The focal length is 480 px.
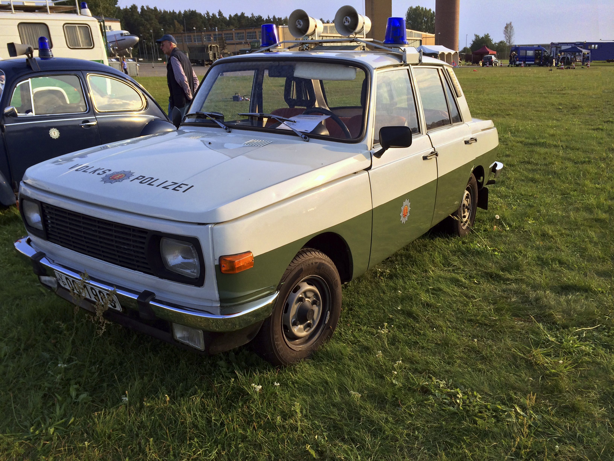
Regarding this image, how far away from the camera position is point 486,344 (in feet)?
11.0

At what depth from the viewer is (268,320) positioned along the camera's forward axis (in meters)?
2.72

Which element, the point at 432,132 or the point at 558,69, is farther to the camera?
the point at 558,69

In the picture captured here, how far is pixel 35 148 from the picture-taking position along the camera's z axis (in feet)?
19.1

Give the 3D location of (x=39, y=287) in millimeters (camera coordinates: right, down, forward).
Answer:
(-2282, 482, 4086)

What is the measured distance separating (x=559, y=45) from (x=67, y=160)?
260 ft

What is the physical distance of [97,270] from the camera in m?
2.78

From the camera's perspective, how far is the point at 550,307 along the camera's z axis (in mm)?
3846

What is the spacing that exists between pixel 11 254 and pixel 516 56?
7022 cm

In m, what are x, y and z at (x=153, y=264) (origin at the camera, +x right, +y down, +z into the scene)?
(-0.79, 0.17, 2.48)

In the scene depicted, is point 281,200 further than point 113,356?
No

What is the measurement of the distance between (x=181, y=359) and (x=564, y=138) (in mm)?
10537

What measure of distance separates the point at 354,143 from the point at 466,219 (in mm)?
2569

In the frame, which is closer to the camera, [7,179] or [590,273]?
[590,273]

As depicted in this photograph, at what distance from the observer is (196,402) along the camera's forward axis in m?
2.73

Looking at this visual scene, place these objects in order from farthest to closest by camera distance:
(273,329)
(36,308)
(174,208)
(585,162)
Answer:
(585,162) > (36,308) > (273,329) > (174,208)

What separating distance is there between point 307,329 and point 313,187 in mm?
977

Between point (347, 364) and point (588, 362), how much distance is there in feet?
5.29

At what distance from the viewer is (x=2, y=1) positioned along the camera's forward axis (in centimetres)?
1456

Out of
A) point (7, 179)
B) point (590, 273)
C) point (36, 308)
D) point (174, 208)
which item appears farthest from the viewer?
point (7, 179)

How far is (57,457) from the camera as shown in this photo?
239cm

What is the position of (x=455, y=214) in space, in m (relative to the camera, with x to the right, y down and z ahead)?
(1.57, -0.17, 5.08)

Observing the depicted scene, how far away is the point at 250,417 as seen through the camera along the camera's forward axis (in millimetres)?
2662
